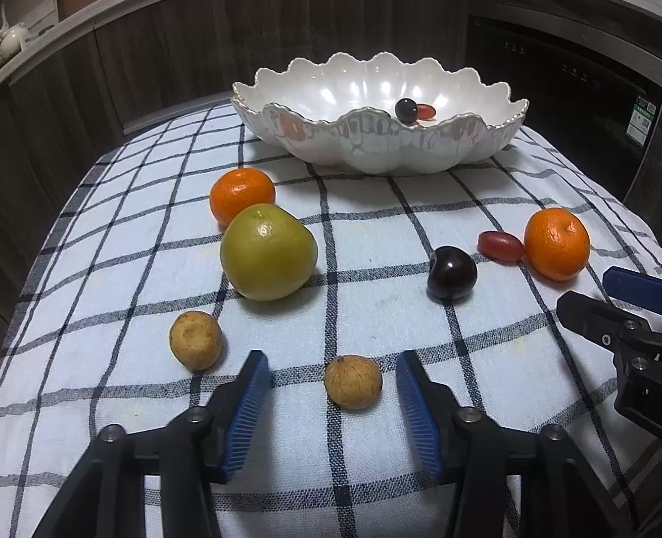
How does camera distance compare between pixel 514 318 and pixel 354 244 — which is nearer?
pixel 514 318

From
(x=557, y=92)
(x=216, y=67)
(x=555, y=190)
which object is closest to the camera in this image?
(x=555, y=190)

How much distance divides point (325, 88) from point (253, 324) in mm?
321

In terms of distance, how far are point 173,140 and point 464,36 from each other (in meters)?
0.818

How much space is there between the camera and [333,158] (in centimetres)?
20.9

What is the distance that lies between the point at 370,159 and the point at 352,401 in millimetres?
152

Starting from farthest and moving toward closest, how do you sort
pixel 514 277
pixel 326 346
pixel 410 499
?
pixel 514 277 > pixel 326 346 > pixel 410 499

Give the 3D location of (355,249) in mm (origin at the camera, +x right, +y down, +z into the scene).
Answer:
(15, -12, 182)

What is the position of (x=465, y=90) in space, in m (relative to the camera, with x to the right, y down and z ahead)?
(0.160, -0.215, 0.293)

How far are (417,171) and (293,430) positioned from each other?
0.193 meters

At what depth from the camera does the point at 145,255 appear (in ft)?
0.608

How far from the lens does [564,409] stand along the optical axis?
0.101 meters

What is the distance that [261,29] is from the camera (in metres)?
0.562

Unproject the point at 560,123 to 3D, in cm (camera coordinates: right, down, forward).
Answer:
(48.2, -31.3, 45.1)

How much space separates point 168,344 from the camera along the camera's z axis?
139mm

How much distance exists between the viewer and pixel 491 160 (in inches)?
10.02

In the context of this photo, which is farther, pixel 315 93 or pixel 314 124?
pixel 315 93

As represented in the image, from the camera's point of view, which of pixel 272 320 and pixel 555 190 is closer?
pixel 272 320

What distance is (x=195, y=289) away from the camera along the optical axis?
16.4cm

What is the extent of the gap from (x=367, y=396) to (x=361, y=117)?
14.6 centimetres

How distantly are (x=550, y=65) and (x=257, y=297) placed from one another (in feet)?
2.344

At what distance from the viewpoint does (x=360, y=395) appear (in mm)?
106

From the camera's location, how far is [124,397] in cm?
11.7
